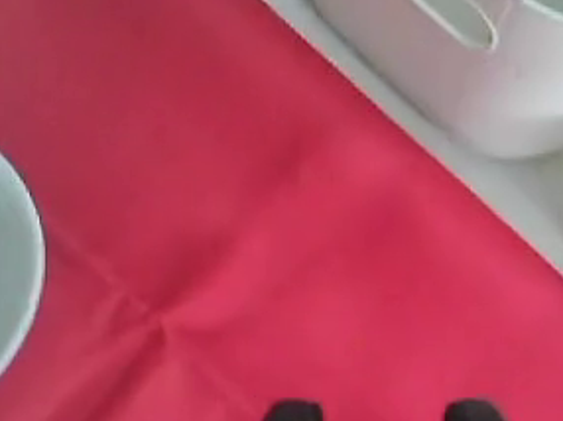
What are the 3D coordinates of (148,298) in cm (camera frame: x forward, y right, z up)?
(39.3, -5.2, -3.5)

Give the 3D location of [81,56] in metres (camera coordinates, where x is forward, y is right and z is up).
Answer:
(0.422, -0.084, 0.065)

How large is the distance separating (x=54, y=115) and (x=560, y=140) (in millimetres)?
210

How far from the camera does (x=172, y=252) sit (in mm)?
398

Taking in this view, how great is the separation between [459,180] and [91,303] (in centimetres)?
15.8

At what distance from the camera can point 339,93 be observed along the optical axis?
0.417 meters

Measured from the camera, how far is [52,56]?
42.2 cm

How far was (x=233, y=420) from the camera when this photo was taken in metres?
0.380

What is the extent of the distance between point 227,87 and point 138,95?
1.46 inches

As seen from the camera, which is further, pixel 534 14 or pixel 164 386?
pixel 164 386

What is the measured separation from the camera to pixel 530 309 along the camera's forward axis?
391 mm

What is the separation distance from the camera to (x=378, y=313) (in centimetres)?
39.1

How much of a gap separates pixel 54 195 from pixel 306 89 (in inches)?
4.44

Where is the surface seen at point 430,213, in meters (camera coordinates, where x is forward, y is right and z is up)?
(0.403, 0.062, -0.001)

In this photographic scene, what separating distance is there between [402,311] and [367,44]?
11.5 cm

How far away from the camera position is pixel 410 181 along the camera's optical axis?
406 millimetres

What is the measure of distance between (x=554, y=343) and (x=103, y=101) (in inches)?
8.35

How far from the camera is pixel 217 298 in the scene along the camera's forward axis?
393 millimetres

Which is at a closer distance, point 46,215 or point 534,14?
point 534,14

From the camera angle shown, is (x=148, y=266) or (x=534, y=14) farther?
(x=148, y=266)

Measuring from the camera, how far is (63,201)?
404mm
